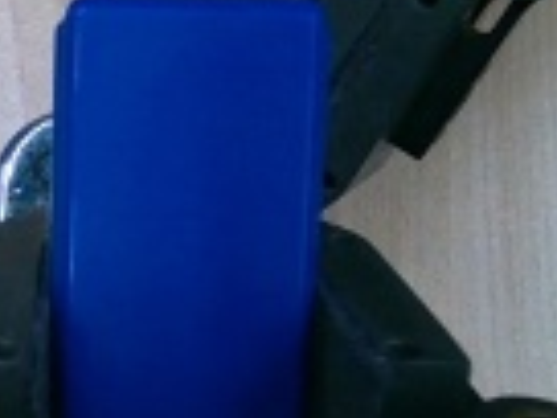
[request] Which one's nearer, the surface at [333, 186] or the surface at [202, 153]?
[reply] The surface at [202, 153]
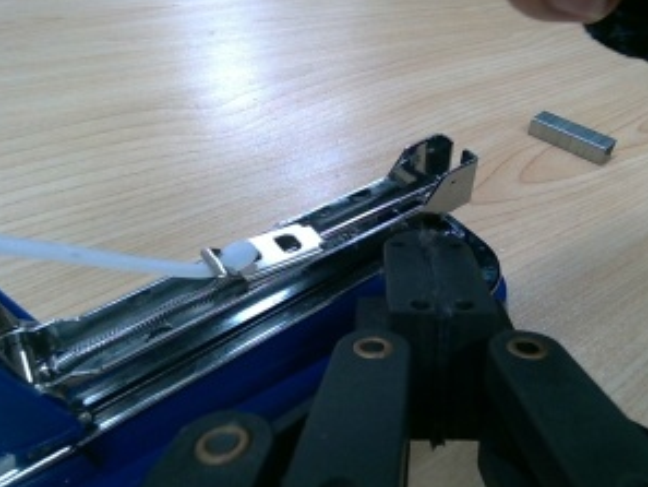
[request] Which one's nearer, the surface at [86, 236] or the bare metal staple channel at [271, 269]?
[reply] The bare metal staple channel at [271, 269]
